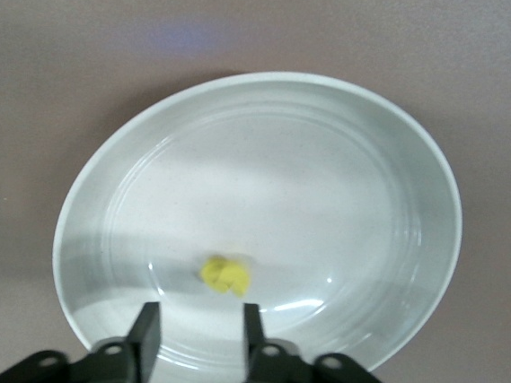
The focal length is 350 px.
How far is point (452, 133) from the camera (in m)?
0.173
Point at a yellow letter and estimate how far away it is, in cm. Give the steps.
Pixel: (226, 274)
Endpoints: (200, 269), (250, 281)
Span in pixels = √((250 − 200)² + (281 − 269)²) = 51 px
Actual span ≈ 2.8 cm
Distance from the camera = focal length × actual span / span in pixels = 350 × 2.8 / 51 = 19.2 cm
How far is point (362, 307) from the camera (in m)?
0.205
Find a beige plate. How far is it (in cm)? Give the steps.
Pixel: (368, 160)
Endpoints: (56, 290), (454, 180)
Span in pixels = √((454 − 56)² + (290 − 180)²) = 413 px
Actual span ≈ 19.0 cm
Distance from the camera = focal length × actual span / span in pixels = 350 × 19.0 / 413 = 16.1 cm
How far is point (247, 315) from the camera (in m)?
0.145
